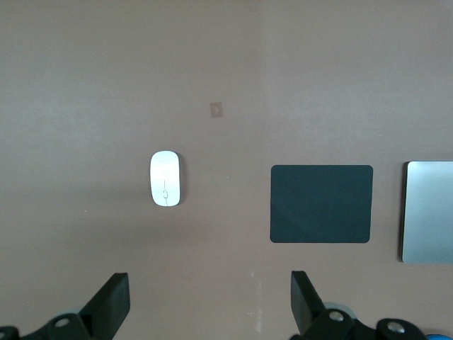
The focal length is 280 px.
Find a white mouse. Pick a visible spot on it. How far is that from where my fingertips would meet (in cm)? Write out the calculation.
Where the fingertips would meet: at (211, 276), depth ≈ 16.4 cm
White mouse: at (164, 168), depth ≈ 55.9 cm
Ahead = object depth - fingertip depth = 55.9 - 16.4 = 39.5 cm
Right of the fingertips ≈ -12.0 cm
Down from the fingertips ≈ -7.2 cm
Straight-line distance = √(ahead² + right² + down²) = √(39.5² + (-12.0)² + (-7.2)²) = 41.9 cm
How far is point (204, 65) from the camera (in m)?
0.540
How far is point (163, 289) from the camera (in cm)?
59.6
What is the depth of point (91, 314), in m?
0.113
